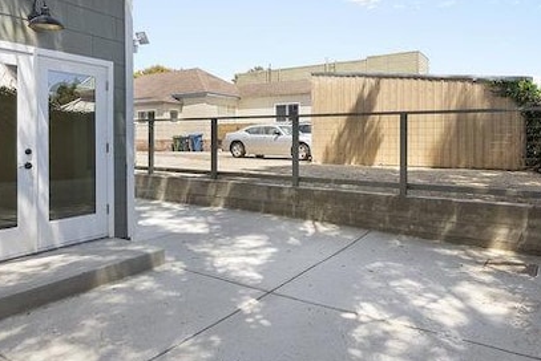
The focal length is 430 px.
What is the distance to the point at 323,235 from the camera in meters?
5.29

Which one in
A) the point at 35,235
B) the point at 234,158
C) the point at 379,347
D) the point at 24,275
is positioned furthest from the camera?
the point at 234,158

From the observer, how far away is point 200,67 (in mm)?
27480

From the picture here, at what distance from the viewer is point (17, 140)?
3.90 metres

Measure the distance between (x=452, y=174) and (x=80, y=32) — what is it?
7.75m

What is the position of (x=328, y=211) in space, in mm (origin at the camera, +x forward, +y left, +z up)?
(5903, -799, -412)

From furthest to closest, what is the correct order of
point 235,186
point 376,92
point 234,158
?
point 234,158
point 376,92
point 235,186

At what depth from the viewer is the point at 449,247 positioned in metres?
4.78

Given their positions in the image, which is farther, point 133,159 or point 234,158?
point 234,158

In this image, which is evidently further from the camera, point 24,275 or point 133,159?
point 133,159

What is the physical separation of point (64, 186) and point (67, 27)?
1.55m

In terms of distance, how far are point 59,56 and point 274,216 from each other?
349cm

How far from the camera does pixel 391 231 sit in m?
5.36

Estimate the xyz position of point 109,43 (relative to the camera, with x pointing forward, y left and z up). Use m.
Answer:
(4.56, 1.70, 1.47)

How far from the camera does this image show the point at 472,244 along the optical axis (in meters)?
4.83

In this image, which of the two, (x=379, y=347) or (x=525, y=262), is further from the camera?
(x=525, y=262)

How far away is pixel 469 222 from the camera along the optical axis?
4826 mm

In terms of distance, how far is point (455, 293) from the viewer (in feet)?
11.2

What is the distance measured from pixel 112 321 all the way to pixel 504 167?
9.62 m

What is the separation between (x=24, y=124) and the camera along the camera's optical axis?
393 centimetres

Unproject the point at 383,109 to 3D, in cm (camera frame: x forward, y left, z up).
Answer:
(1170, -311, 196)

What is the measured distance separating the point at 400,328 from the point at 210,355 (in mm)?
1207

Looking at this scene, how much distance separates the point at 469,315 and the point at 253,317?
149 cm
